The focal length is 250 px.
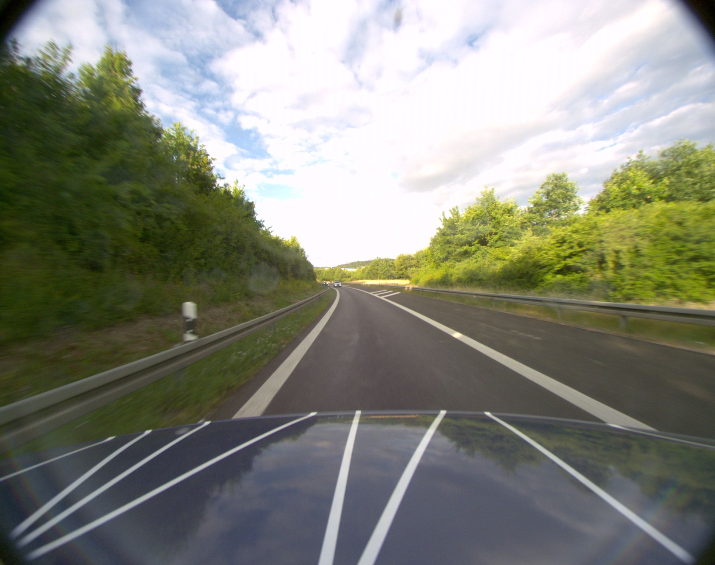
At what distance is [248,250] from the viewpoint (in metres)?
15.2

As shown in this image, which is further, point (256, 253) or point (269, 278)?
point (269, 278)

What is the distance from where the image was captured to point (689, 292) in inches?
311

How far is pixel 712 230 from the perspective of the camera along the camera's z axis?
8.31 m

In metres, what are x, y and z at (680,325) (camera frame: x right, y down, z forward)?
(6.68, 0.83, 5.22)

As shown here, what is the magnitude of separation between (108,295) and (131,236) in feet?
6.91

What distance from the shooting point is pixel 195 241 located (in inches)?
418

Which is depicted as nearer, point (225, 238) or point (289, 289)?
point (225, 238)

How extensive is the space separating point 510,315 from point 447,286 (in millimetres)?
14782

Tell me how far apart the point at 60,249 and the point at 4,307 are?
2.14 m

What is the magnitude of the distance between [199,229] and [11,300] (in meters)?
7.95

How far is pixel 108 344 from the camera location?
5275 millimetres

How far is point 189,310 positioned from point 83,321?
2.93 m

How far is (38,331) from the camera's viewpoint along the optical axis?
451 centimetres

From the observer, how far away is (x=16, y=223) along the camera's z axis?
5.22 meters

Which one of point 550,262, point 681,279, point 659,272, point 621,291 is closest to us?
point 681,279

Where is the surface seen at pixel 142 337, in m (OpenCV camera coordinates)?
(-5.17, 1.25, 5.99)

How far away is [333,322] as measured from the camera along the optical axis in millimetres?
10532

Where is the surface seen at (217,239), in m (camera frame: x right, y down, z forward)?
(-6.71, -2.19, 11.93)

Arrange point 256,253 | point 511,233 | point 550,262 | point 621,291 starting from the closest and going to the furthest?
point 621,291 < point 550,262 < point 256,253 < point 511,233

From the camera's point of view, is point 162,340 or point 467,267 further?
point 467,267

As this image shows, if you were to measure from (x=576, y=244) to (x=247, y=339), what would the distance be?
1507cm

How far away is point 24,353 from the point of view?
4.17m
